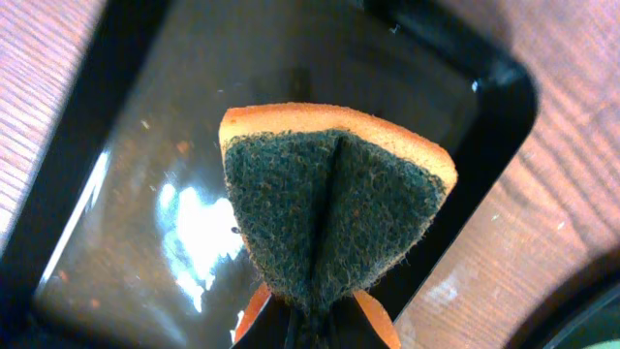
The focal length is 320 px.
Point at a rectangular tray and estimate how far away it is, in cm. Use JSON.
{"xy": [188, 58], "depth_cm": 16.4}
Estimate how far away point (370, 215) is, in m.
0.07
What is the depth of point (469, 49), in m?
0.15
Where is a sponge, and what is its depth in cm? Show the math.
Position in the image: (341, 182)
Edges: (220, 134), (406, 251)
Size in the image = sqrt((406 - 220)**2 + (251 - 134)**2) = 220 px
Actual size ~ 4.9 cm
Depth = focal length * actual size / size in the image = 320 * 4.9 / 220 = 7.1 cm
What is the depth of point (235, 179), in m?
0.07
